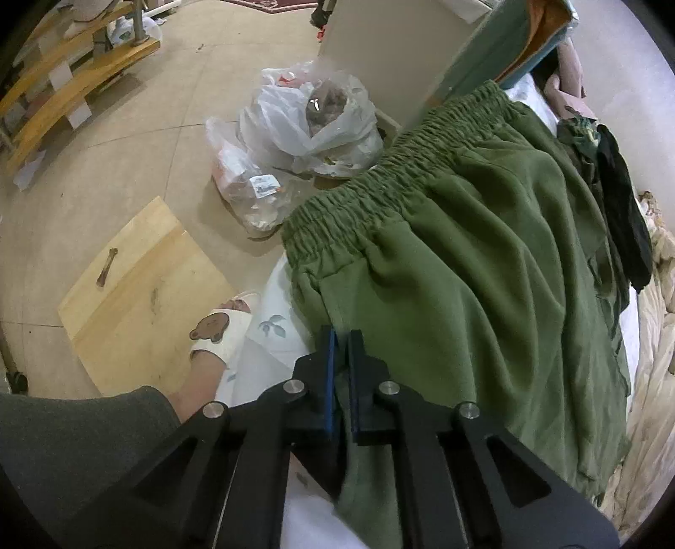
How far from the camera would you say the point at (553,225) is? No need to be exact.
approx. 14cm

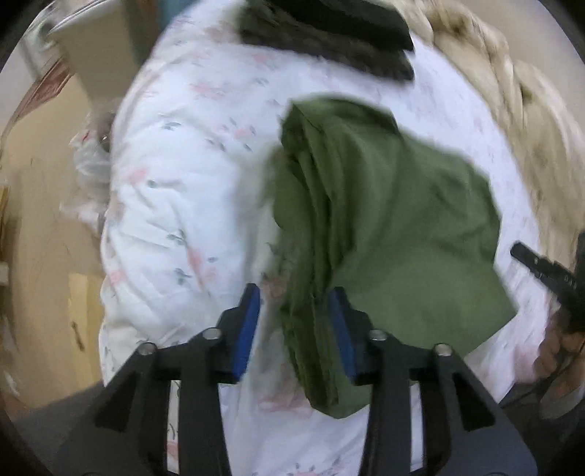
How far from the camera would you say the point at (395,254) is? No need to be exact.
approx. 16cm

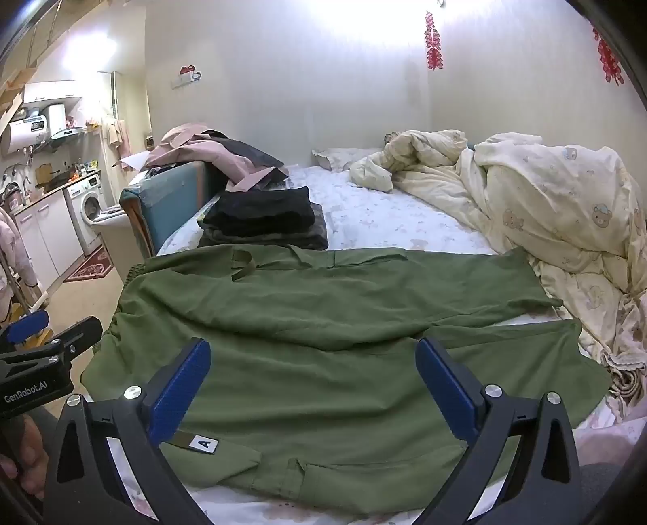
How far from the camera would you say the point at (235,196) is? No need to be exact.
approx. 63cm

